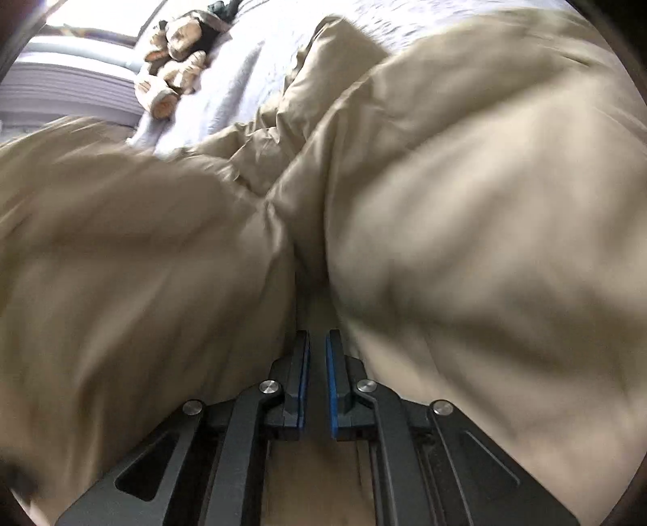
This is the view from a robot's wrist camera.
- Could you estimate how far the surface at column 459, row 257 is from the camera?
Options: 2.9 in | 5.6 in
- 2.9 in
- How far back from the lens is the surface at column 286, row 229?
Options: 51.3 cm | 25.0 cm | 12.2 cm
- 12.2 cm
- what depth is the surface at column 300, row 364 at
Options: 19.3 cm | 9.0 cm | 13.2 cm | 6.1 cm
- 9.0 cm
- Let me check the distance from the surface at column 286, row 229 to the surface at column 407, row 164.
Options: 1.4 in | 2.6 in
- 2.6 in
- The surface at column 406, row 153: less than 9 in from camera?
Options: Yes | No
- Yes
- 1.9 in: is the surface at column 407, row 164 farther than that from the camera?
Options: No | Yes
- Yes
